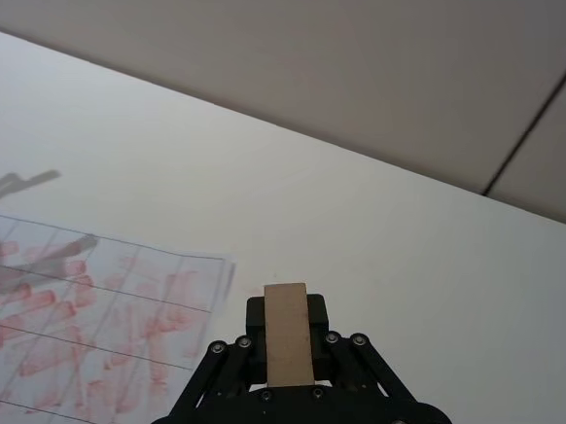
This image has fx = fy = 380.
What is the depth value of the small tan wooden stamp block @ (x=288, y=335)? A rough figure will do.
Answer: 15 centimetres
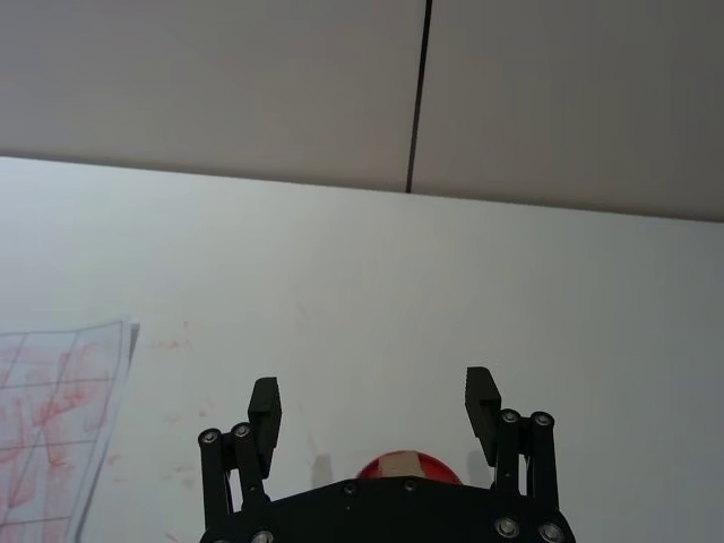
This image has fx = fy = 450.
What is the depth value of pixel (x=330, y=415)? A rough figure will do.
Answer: 27 centimetres
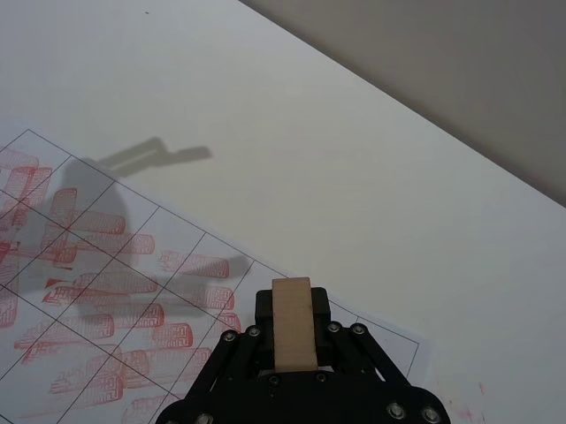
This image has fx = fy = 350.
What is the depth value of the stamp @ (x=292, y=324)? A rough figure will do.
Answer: 15 centimetres
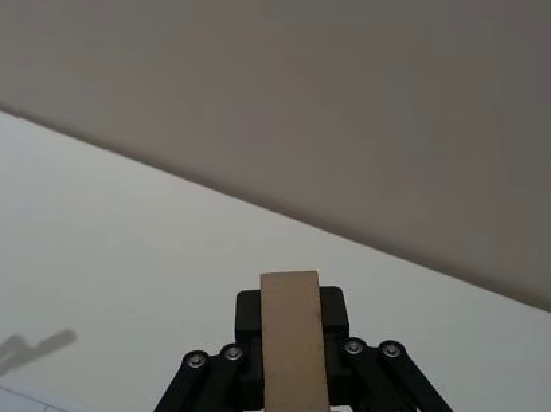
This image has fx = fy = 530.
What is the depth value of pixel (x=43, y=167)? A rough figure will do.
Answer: 45 centimetres
